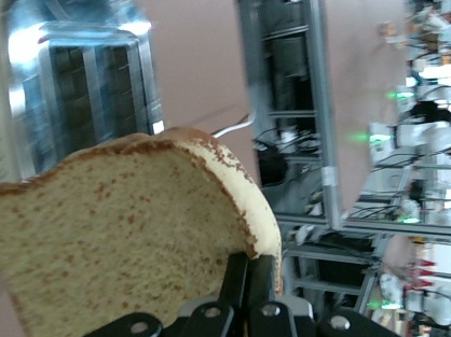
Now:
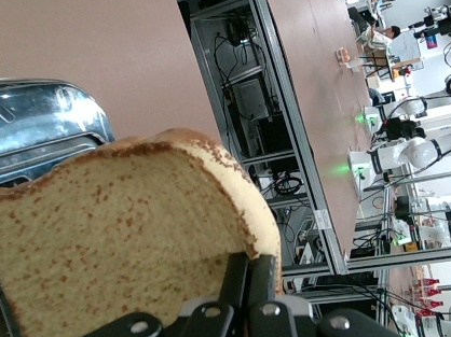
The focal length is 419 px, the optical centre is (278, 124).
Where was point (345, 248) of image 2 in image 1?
[347, 206]
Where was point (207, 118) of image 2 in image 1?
[234, 57]
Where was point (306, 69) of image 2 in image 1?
[343, 34]
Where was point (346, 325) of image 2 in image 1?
on the gripper
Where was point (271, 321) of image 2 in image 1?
on the gripper
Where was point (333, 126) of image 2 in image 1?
[360, 94]
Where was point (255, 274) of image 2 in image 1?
on the gripper
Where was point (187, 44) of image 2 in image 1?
out of view
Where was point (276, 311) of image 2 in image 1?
on the gripper
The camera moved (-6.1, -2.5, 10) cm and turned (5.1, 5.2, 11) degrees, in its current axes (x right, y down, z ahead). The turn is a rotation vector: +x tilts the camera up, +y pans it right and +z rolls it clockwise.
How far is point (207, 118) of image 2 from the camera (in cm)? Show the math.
In image 1: (234, 57)
Lens distortion: small
Without the rotation = (234, 57) rotated by (-5.1, -5.2, -11) degrees = (187, 107)
Shift in x = 187 − 207 = -20 px
Pixels from centre = 187 − 278 = -91 px
Depth = (focal length × move right − pixels from centre × move ahead) ÷ shift = (419 × (-6.1) − (-91) × 10) ÷ (-20) = (-2555.9 − (-910)) ÷ (-20) = -1645.9 ÷ (-20) = 82.3 cm
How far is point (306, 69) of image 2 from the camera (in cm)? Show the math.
In image 1: (343, 34)
Lens distortion: small
Without the rotation = (343, 34) rotated by (-5.1, -5.2, -11) degrees = (290, 66)
Shift in x = 290 − 306 = -16 px
Pixels from centre = 290 − 278 = 12 px
Depth = (focal length × move right − pixels from centre × move ahead) ÷ shift = (419 × (-6.1) − 12 × 10) ÷ (-16) = (-2555.9 − 120) ÷ (-16) = -2675.9 ÷ (-16) = 167.2 cm
